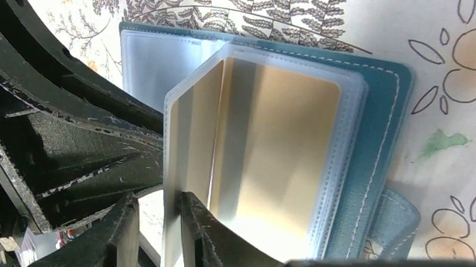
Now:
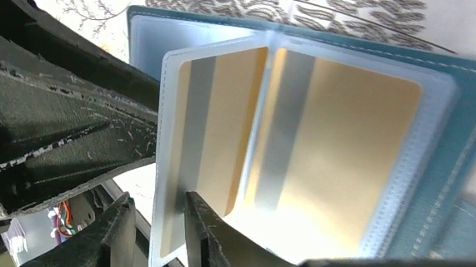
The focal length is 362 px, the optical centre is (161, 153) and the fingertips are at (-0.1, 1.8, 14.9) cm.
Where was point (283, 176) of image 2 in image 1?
[239, 177]
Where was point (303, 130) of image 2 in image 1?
[252, 132]
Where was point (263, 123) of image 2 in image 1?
[221, 127]
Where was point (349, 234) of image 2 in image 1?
[297, 229]
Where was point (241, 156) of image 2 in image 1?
[211, 158]
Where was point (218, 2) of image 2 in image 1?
[180, 17]
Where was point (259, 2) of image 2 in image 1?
[213, 14]
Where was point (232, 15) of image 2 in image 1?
[192, 28]
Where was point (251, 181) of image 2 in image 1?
[215, 181]
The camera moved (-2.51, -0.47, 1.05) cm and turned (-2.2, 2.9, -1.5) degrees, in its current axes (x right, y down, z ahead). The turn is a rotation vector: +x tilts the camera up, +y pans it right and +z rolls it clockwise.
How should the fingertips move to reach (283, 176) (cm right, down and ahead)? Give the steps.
Match in image 1: (239, 177)
Lens distortion: small
With the camera's turn undone = (239, 177) rotated by (2.2, -2.9, 1.5) degrees = (219, 165)
Shift in x = 219 - 283 = -64 px
Pixels from centre = 219 - 161 = 58 px
Depth = (focal length * move right - pixels from centre * move ahead) / shift = (362 * (-2.51) - 58 * 1.05) / (-64) = (-908.62 - 60.9) / (-64) = -969.52 / (-64) = 15.1 cm
Right of the camera = (x - centre x) * depth / focal length = (283 - 161) * 15.1 / 362 = 5.1 cm
Down from the camera = (y - centre y) * depth / focal length = (176 - 153) * 15.1 / 362 = 1.0 cm
Offset = (right, down, depth) - fingertips = (5.1, 1.0, 15.1) - (-0.1, 1.8, 14.9) = (5.2, -0.8, 0.2) cm
Is that point where the fingertips would close? no
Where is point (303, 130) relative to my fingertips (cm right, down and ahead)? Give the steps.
Match in image 1: (252, 132)
Lens distortion: small
With the camera's turn undone = (252, 132) rotated by (2.2, -2.9, 1.5) degrees = (234, 120)
Shift in x = 234 - 303 = -69 px
Pixels from centre = 234 - 161 = 73 px
Depth = (focal length * move right - pixels from centre * move ahead) / shift = (362 * (-2.51) - 73 * 1.05) / (-69) = (-908.62 - 76.65) / (-69) = -985.27 / (-69) = 14.3 cm
Right of the camera = (x - centre x) * depth / focal length = (303 - 161) * 14.3 / 362 = 5.6 cm
Down from the camera = (y - centre y) * depth / focal length = (130 - 153) * 14.3 / 362 = -0.9 cm
Offset = (right, down, depth) - fingertips = (5.6, -0.9, 14.3) - (-0.1, 1.8, 14.9) = (5.7, -2.7, -0.6) cm
Is that point where the fingertips would close? no
